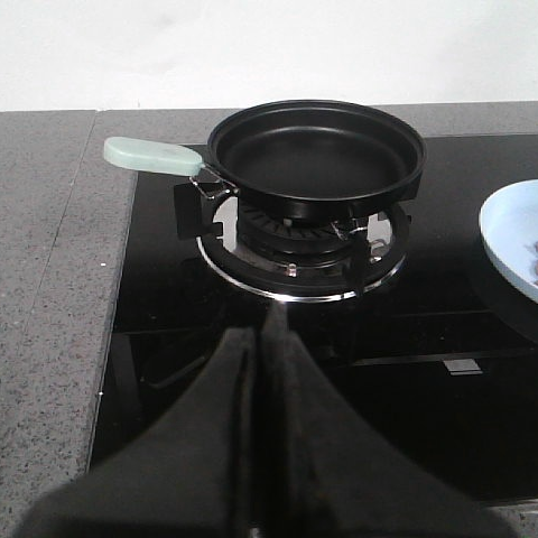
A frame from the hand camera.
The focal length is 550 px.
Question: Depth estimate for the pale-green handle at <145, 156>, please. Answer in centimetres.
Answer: 34.4 centimetres

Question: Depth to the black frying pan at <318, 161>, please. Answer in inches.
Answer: 18.2 inches

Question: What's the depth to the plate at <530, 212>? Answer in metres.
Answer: 0.487 metres

